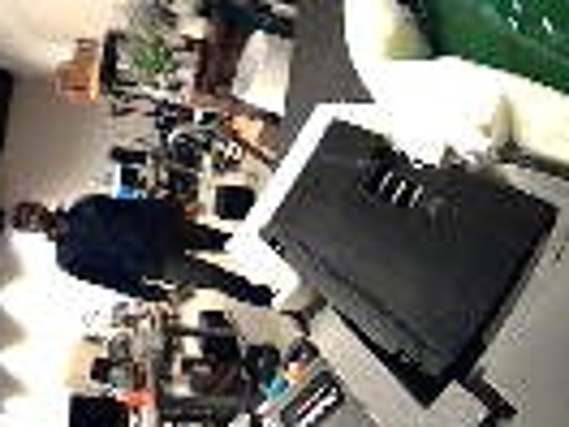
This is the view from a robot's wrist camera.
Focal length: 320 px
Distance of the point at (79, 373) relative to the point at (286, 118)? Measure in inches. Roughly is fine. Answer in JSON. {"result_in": 285}
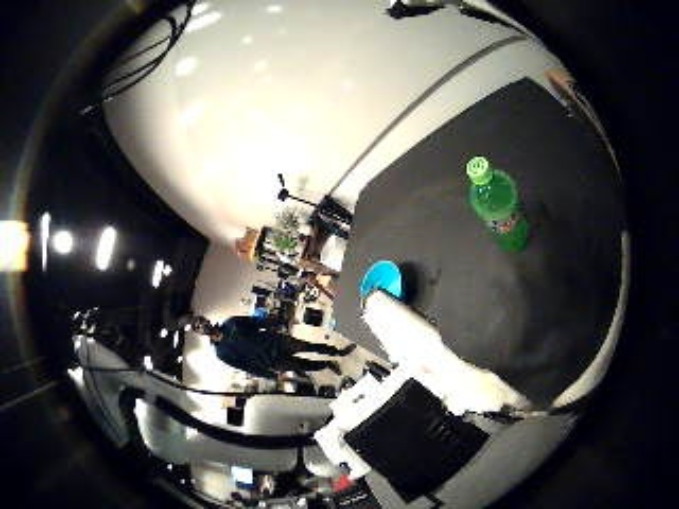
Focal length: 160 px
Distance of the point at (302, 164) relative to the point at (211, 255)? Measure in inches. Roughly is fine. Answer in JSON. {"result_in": 253}
